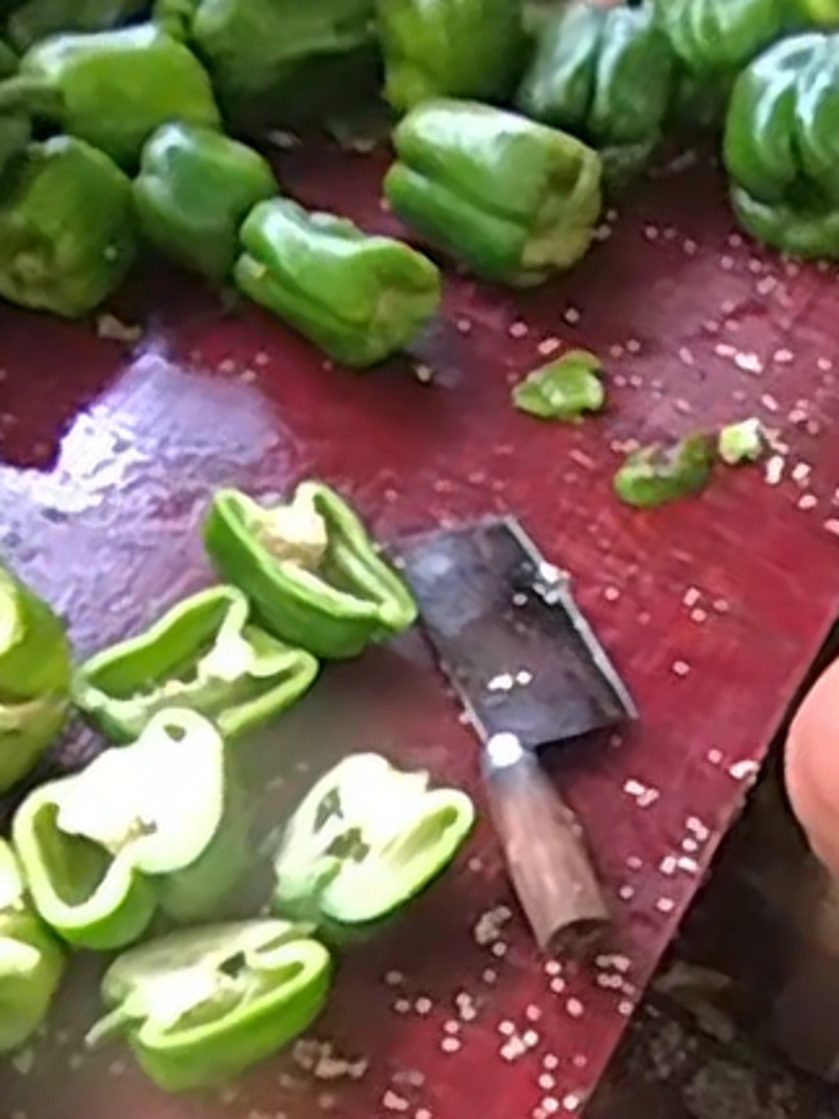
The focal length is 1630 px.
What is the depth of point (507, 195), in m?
0.773
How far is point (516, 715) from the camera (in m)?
0.638
